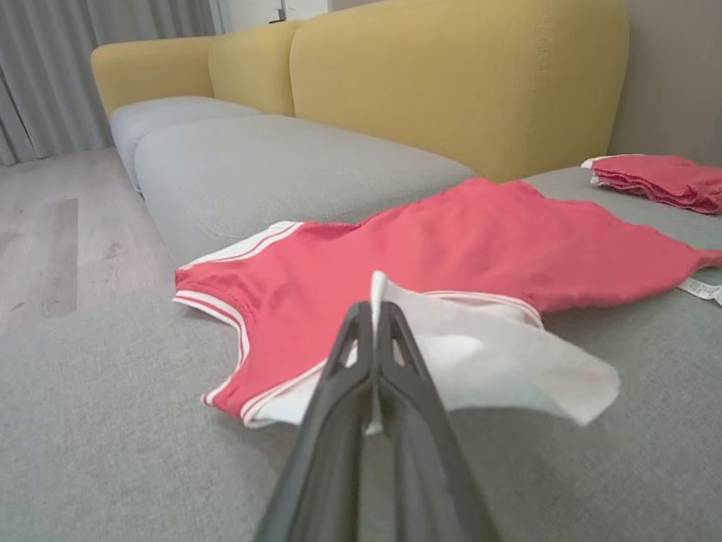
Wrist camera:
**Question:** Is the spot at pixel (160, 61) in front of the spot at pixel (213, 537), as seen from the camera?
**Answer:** no

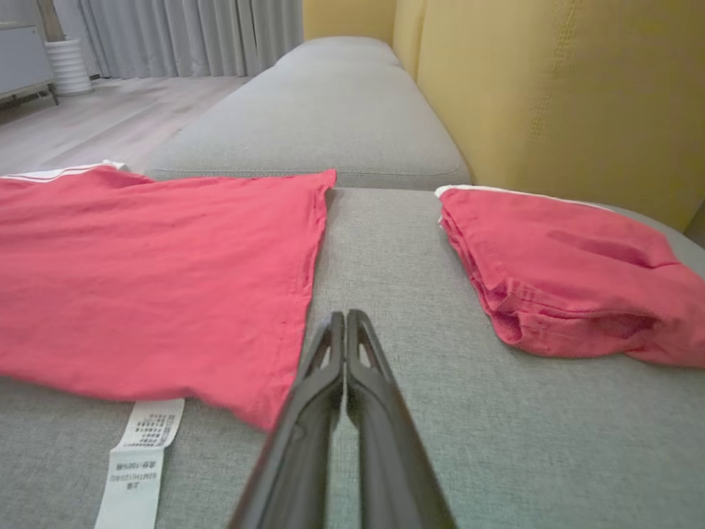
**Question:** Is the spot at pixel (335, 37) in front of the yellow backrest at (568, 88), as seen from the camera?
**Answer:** no

